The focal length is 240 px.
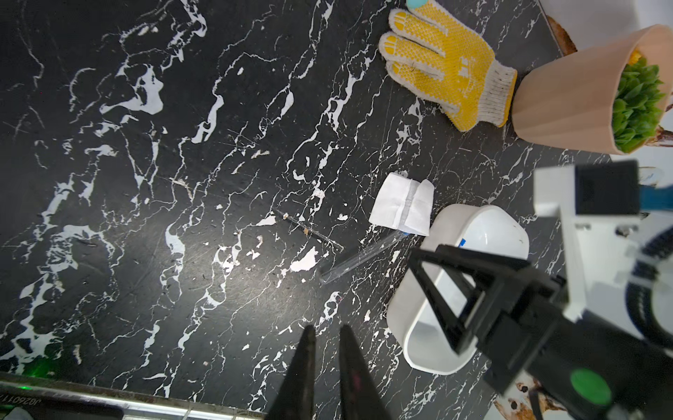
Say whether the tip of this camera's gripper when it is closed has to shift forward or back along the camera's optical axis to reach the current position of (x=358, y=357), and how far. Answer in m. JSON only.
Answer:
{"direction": "back", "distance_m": 0.020}

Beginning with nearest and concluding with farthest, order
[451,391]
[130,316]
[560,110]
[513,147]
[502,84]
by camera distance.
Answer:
[130,316] < [560,110] < [502,84] < [513,147] < [451,391]

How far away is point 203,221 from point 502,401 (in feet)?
2.784

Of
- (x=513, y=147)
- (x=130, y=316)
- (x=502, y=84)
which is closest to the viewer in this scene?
(x=130, y=316)

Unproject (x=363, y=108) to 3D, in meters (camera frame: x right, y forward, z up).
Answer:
(0.043, 0.292, 0.113)

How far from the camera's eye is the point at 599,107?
272 mm

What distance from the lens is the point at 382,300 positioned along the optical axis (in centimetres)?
37.6

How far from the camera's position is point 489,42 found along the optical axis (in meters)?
0.336

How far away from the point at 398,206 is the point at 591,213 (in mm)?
210

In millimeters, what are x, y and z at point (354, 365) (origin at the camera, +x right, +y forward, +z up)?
(8, 71, -45)

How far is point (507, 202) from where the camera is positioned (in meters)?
0.430

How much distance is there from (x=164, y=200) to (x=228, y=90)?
0.405ft

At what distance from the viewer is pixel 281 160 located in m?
0.272

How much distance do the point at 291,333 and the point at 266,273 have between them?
0.097 metres

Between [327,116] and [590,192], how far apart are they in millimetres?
229

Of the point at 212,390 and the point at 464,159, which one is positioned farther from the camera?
the point at 464,159

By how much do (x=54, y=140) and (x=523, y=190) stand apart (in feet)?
2.116

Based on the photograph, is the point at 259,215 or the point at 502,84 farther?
the point at 502,84

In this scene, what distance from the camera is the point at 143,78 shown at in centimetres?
21.3

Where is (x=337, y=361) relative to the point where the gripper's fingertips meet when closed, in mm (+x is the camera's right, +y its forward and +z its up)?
(13, 275, -179)

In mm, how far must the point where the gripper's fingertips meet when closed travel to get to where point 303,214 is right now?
207

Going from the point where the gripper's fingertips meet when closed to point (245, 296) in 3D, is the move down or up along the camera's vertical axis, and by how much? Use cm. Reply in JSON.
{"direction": "down", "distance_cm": 5.6}

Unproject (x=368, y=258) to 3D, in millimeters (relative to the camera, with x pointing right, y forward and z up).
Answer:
(56, 333, -70)

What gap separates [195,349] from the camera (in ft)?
0.938

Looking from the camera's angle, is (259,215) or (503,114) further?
(503,114)

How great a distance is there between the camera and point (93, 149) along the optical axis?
21.1 centimetres

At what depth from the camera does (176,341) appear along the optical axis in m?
0.276
